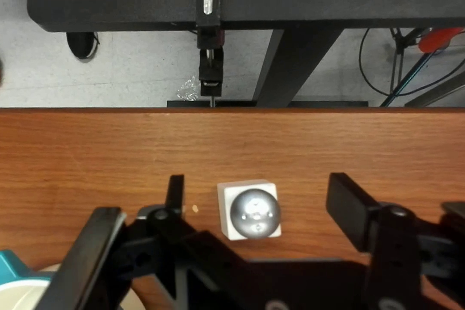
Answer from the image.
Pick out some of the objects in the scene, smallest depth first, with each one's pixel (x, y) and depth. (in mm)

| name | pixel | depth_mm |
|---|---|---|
| black shoe | [83, 45] | 1008 |
| clear plastic wrapper | [190, 90] | 1012 |

